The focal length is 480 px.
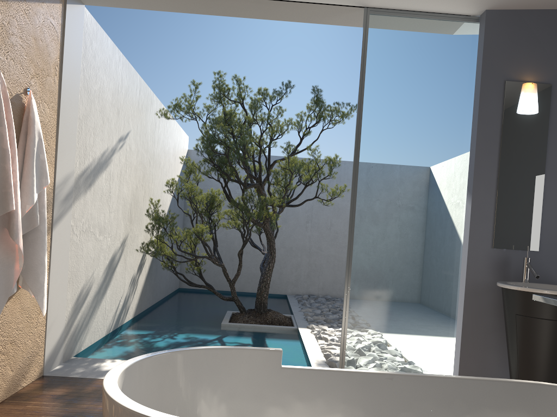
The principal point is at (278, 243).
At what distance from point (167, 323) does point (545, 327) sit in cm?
451

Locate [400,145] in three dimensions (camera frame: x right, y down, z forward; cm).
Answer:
(95, -76, 374)

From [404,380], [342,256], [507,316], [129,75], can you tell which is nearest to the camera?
[404,380]

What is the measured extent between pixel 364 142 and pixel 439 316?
1.49m

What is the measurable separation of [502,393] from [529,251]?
6.37 ft

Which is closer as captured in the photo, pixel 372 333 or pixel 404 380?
pixel 404 380

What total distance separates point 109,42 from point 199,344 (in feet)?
10.5

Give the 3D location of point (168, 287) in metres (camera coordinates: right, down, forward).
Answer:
(-1.93, 0.78, 8.44)

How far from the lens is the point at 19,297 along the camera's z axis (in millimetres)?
3248

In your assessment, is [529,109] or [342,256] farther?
[342,256]

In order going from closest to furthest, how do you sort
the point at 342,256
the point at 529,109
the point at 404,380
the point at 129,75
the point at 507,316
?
the point at 404,380 < the point at 507,316 < the point at 529,109 < the point at 129,75 < the point at 342,256

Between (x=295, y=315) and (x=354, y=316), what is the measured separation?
3.55 metres

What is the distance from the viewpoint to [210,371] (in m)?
2.02

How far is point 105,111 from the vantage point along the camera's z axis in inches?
184

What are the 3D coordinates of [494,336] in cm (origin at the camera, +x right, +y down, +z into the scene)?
(165, 72, 368)

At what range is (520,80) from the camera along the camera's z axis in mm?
3641

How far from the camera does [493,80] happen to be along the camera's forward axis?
364 cm

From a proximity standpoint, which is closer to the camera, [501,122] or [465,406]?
[465,406]

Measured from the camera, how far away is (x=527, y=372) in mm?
3154

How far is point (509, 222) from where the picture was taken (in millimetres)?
3653

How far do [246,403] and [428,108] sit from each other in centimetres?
275

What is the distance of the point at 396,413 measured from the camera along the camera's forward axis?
2070mm

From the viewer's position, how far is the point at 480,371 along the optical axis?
12.1 feet
